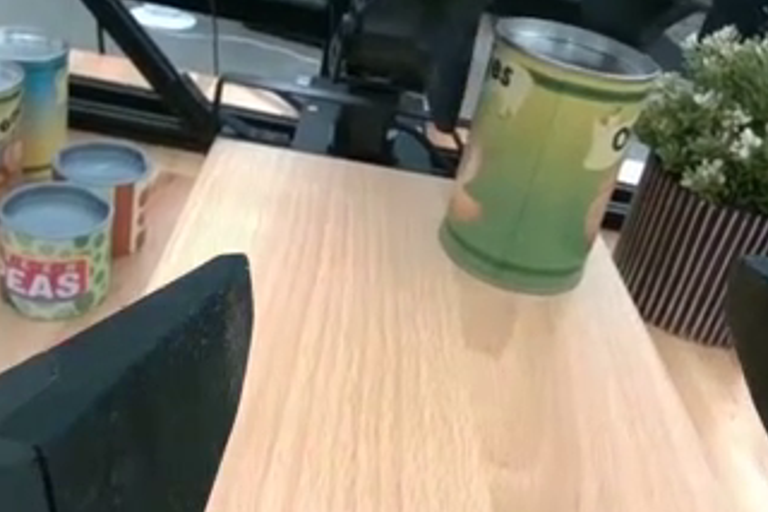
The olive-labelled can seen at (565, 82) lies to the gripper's right.
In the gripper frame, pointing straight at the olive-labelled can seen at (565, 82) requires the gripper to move down.
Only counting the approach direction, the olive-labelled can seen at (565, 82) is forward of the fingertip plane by 192mm.
